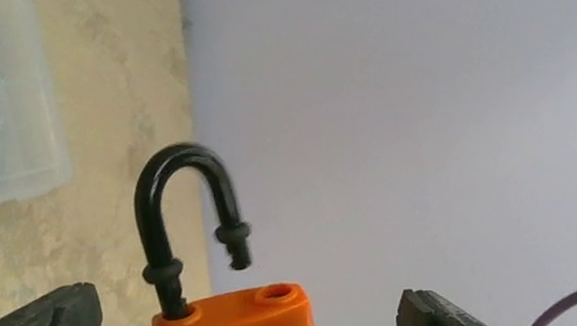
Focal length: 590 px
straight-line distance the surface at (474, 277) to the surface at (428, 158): 6.1 inches
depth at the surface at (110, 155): 21.2 inches
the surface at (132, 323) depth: 20.4 inches
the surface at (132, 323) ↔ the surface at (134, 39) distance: 11.8 inches
